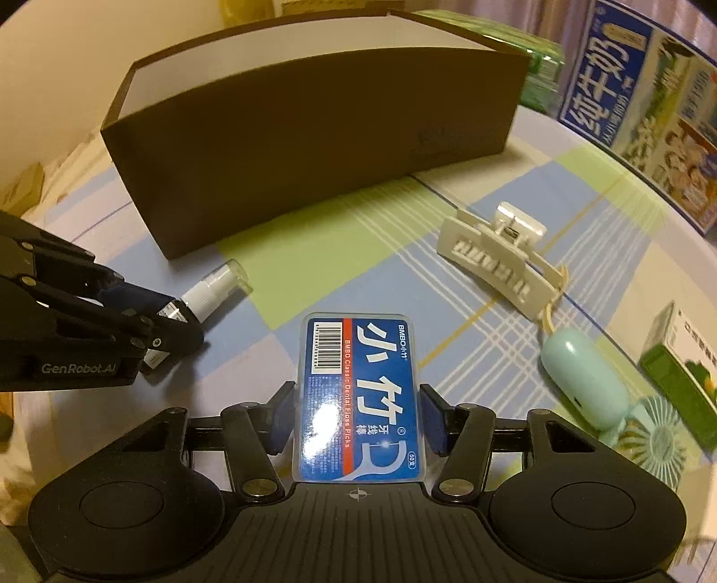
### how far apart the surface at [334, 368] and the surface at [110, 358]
9.6 cm.

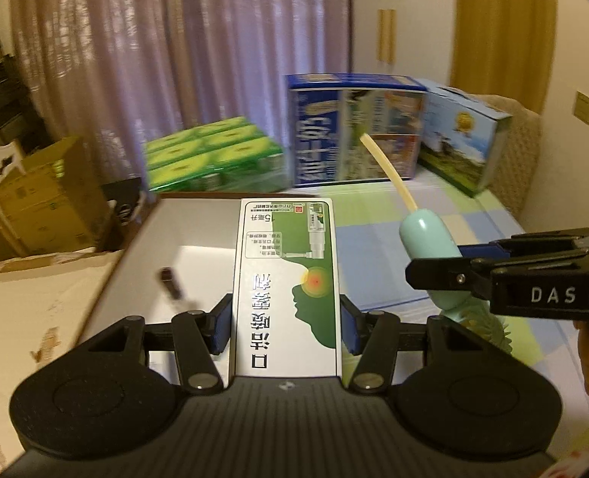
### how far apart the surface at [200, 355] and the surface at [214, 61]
144.0 cm.

